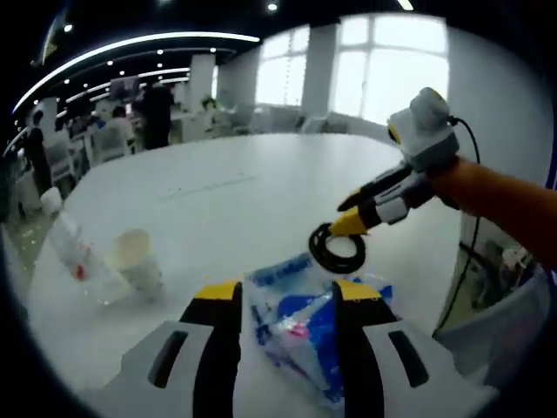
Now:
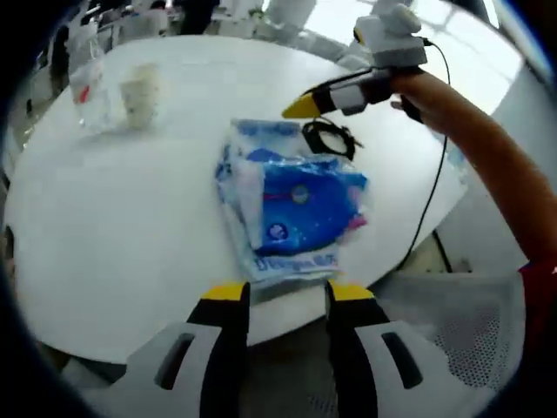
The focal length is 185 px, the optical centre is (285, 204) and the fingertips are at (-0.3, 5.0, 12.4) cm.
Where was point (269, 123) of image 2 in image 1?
[282, 264]
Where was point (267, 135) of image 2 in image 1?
[285, 278]
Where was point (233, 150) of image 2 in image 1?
[261, 308]
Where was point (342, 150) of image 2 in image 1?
[352, 252]
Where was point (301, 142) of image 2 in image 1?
[317, 269]
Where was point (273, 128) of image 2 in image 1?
[287, 268]
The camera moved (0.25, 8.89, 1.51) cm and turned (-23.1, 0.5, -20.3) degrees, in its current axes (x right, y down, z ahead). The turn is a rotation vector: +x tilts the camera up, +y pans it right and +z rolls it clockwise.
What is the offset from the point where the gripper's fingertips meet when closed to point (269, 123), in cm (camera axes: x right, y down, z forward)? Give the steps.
Same point in image 1: (282, 264)
Lens distortion: too large to triangulate
Depth by eye ≈ 23.7 cm
Right of the camera ≈ -2.3 cm
Down from the camera ≈ -11.1 cm
Offset = (right, down, depth) − fingertips = (-2.3, -11.1, 23.7) − (-0.3, 5.0, 12.4) = (-2.0, -16.1, 11.3) cm
If I closed now, would that point be between the fingertips? no
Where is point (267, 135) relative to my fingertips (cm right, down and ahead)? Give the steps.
Same point in image 1: (285, 278)
Lens distortion: too large to triangulate
Depth by eye ≈ 23.9 cm
Right of the camera ≈ -2.5 cm
Down from the camera ≈ -9.3 cm
Offset = (right, down, depth) − fingertips = (-2.5, -9.3, 23.9) − (-0.3, 5.0, 12.4) = (-2.2, -14.3, 11.5) cm
If I closed now, would that point be between the fingertips? no
